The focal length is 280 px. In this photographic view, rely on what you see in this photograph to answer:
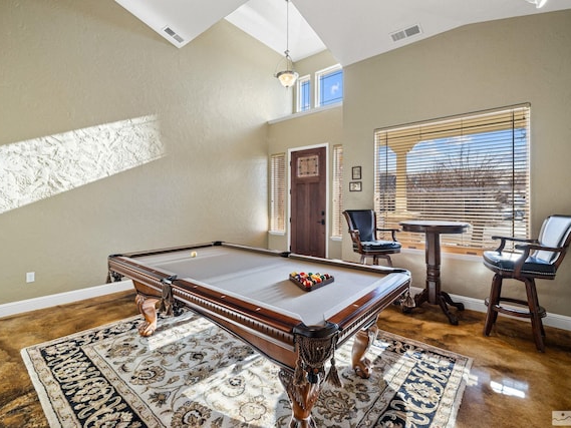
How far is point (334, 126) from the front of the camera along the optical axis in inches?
205

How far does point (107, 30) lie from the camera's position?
3972 millimetres

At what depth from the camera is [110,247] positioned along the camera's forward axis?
13.3ft

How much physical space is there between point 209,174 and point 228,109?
1.34 metres

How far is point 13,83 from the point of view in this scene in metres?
3.30

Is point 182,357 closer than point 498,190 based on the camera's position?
Yes

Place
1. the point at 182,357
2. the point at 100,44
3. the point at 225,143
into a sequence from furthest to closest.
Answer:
1. the point at 225,143
2. the point at 100,44
3. the point at 182,357

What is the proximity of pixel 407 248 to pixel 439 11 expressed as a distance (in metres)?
2.85

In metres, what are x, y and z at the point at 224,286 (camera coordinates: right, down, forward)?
(-0.38, 0.45, 1.77)

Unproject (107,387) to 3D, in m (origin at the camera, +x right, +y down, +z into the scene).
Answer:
(-1.16, 1.14, 1.89)

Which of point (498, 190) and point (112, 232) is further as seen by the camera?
point (112, 232)

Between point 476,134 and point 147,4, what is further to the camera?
point 147,4

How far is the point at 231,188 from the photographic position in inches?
217

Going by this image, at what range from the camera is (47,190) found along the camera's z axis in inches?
139

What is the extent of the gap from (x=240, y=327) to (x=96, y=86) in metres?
4.09

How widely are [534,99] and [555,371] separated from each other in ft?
8.41

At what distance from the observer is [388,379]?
1929 mm

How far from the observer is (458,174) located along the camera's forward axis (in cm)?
337

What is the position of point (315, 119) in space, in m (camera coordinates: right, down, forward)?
(0.59, -1.82, 5.48)

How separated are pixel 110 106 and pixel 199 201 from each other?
1873mm

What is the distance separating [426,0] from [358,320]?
3624 millimetres

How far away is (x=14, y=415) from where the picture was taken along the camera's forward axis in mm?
1670

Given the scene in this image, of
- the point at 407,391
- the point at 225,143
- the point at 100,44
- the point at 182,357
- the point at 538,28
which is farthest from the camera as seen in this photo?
the point at 225,143
